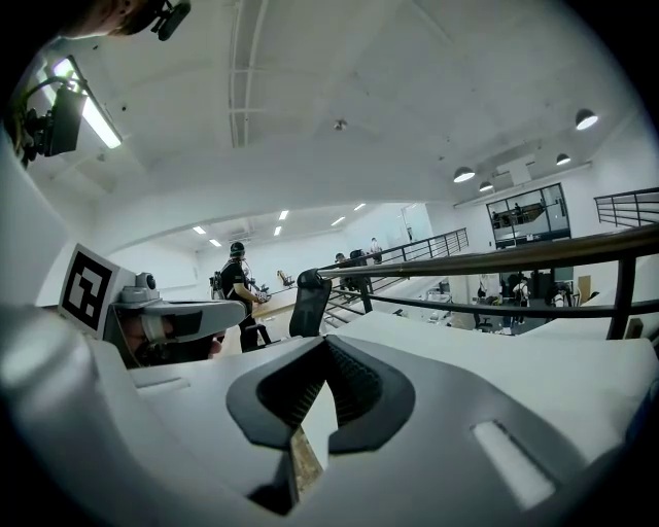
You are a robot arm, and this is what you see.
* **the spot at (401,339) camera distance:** 21 in
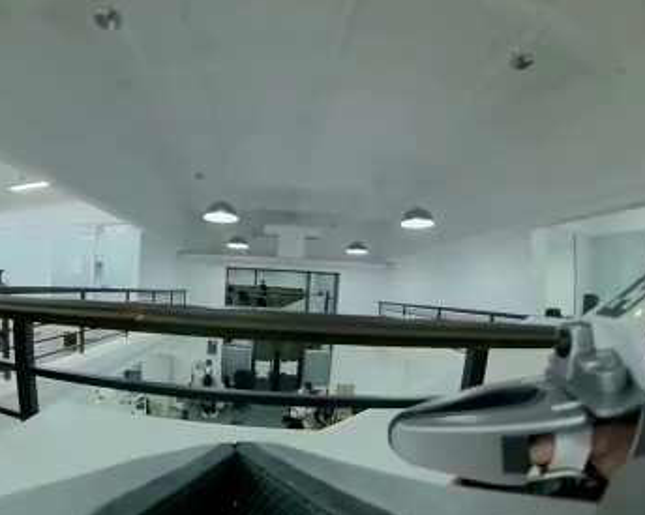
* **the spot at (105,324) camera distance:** 23 in
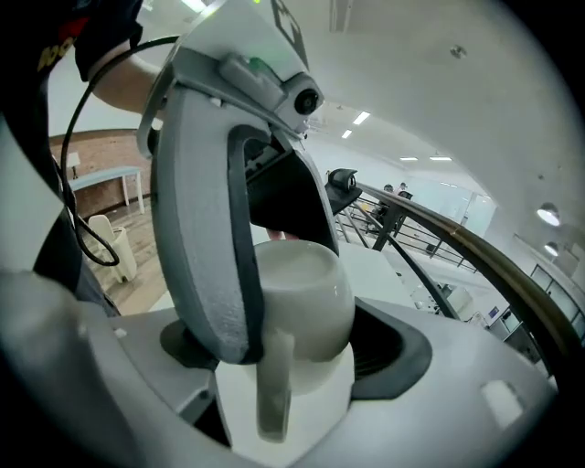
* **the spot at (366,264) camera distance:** 17 in
